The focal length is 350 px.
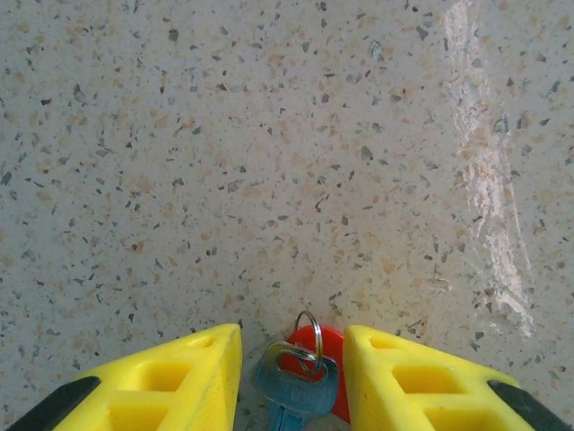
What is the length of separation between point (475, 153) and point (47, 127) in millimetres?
135

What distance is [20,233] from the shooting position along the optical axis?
0.385 feet

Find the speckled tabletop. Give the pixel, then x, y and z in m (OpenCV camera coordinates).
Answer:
(269, 161), at (-0.005, -0.016, 0.107)

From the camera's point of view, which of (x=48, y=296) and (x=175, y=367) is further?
(x=48, y=296)

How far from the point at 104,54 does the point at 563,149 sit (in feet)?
0.463

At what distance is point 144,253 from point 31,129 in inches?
2.23

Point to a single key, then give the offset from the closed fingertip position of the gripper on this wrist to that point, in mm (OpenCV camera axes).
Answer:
(294,384), offset (1, 17, 12)

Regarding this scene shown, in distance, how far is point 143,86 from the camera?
110mm

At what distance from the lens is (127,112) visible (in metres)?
0.111

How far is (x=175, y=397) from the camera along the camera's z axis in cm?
5.8

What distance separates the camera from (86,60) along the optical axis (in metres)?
0.112

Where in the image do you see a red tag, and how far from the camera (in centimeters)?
[334,345], 10.5 centimeters

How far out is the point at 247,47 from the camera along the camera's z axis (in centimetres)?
10.6

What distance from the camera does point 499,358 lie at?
10.1 centimetres

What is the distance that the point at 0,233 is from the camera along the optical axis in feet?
0.388

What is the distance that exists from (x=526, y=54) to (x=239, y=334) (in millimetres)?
110

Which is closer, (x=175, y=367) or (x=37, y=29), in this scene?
(x=175, y=367)

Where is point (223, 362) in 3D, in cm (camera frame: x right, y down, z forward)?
(-1.3, 3.1, 7.3)

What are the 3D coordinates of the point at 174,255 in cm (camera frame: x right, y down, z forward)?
(-3.6, 1.3, 11.1)

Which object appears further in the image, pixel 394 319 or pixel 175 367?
pixel 394 319
